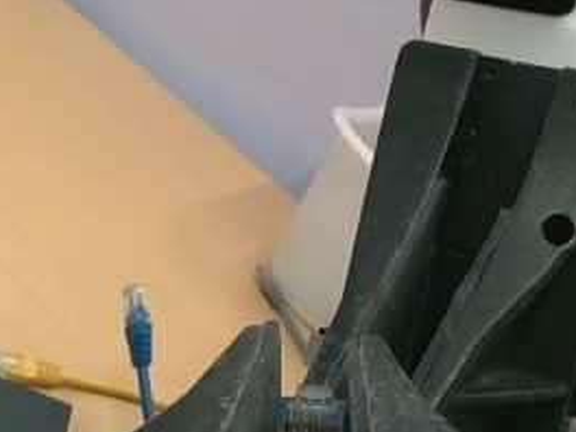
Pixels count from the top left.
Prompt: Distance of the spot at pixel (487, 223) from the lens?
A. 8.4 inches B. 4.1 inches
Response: A.

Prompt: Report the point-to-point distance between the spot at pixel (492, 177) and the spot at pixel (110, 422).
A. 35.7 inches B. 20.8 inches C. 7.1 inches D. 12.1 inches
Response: D.

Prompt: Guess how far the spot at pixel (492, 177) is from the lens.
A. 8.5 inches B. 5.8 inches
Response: A.

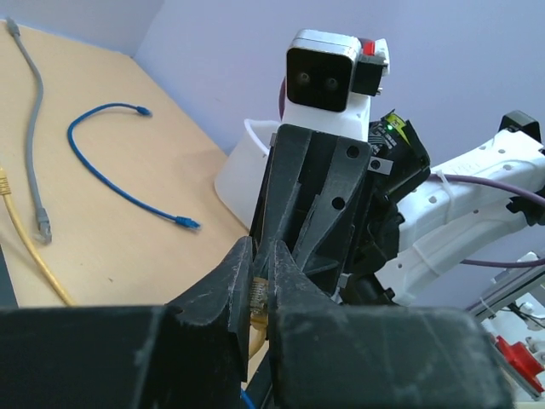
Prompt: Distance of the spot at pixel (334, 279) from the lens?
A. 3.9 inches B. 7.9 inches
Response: B.

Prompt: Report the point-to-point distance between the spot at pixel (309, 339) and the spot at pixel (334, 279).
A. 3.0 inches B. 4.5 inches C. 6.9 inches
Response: C.

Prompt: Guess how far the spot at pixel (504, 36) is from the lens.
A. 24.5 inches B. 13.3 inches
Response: A.

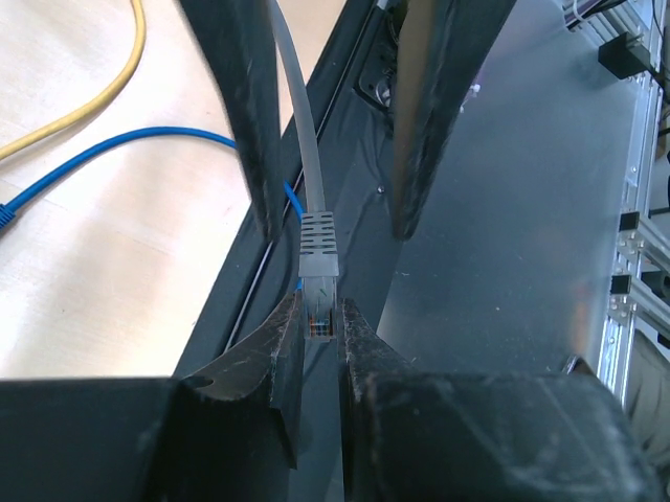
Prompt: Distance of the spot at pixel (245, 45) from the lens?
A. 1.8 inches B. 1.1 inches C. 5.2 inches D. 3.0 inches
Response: D.

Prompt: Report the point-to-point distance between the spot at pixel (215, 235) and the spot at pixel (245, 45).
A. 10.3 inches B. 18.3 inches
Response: A.

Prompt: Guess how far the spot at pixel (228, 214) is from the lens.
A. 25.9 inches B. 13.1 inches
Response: B.

